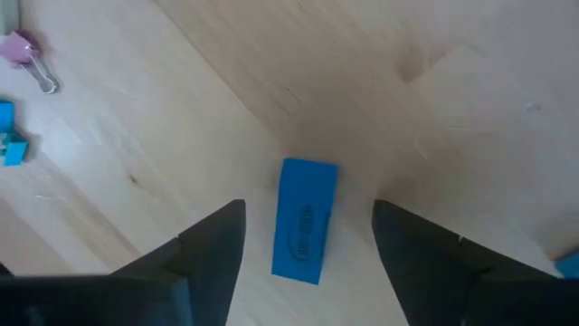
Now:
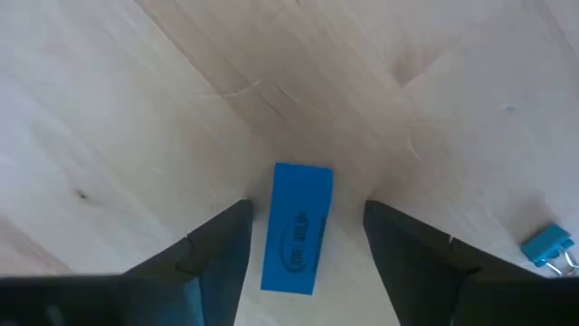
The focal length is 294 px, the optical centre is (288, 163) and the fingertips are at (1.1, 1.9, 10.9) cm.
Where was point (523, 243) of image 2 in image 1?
[558, 258]
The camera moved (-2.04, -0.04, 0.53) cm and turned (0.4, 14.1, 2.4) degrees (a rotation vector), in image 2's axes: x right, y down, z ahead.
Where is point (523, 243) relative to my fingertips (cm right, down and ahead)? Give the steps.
In image 1: (558, 258)
Lens distortion: small
With the camera's turn undone = (558, 258) rotated by (-0.4, -14.1, -2.4) degrees = (451, 236)
Shift in x = 451 − 523 = -72 px
Pixels from centre = 451 − 288 = 163 px
Depth = (focal length × move right − pixels from centre × move ahead) / shift = (294 × (-2.04) − 163 × 0.53) / (-72) = (-599.76 − 86.39) / (-72) = -686.15 / (-72) = 9.5 cm
Right of the camera = (x − centre x) × depth / focal length = (523 − 288) × 9.5 / 294 = 7.6 cm
Down from the camera = (y − centre y) × depth / focal length = (243 − 163) × 9.5 / 294 = 2.6 cm
Offset = (right, down, depth) − fingertips = (7.6, 2.6, 9.5) − (1.1, 1.9, 10.9) = (6.5, 0.7, -1.4) cm
Would the fingertips close on that exact spot? no
